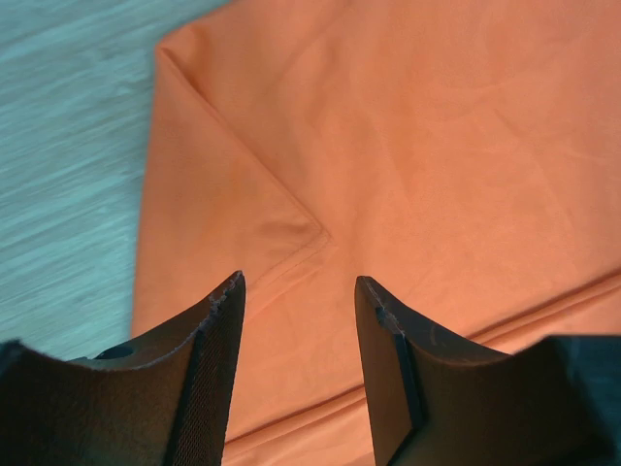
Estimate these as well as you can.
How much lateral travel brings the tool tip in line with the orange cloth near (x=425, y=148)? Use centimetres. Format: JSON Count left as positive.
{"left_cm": -6.8}
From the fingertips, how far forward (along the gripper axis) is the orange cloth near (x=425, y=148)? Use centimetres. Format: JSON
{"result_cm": 9.1}
